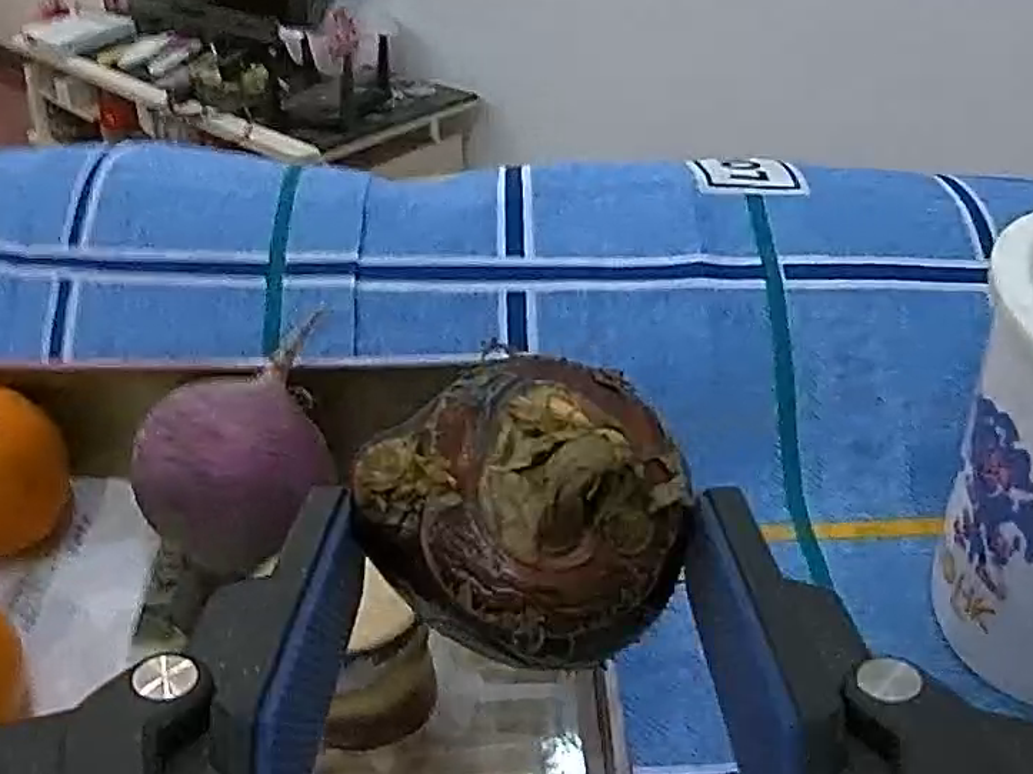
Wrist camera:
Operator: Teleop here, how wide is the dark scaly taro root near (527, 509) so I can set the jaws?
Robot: 3.9 centimeters
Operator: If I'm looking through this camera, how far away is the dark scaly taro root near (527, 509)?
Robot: 10.3 centimeters
